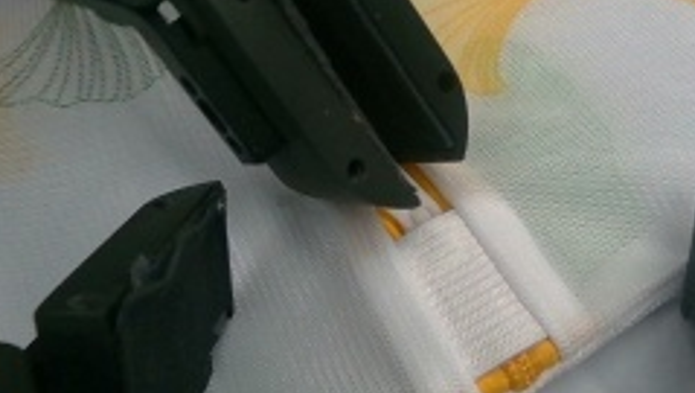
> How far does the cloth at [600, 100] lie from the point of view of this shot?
11.3 cm.
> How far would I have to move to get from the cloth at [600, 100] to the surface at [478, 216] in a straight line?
3.4 cm.
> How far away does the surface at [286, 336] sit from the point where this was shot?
9.0 cm.
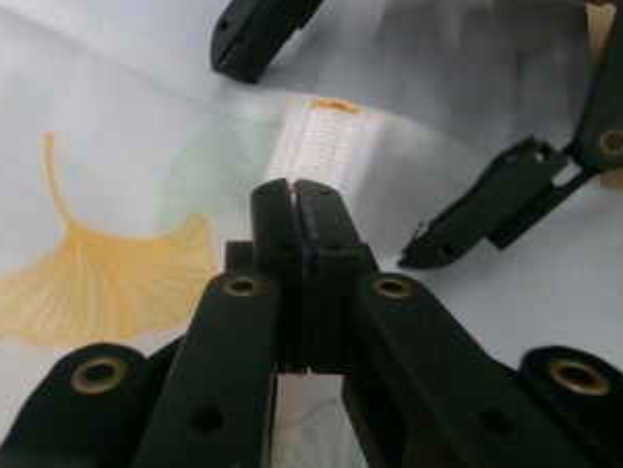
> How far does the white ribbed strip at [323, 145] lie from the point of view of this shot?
12.6 cm.
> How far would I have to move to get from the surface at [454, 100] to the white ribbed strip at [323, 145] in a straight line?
5.8 cm.
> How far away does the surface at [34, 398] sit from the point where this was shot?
4.9 cm.
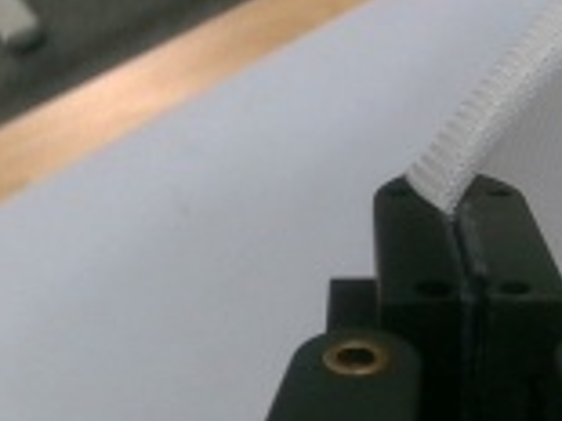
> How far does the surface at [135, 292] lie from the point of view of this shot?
31.2 cm.
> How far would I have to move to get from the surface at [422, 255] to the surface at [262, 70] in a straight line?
29.6 cm.
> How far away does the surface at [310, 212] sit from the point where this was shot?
32.5 cm.
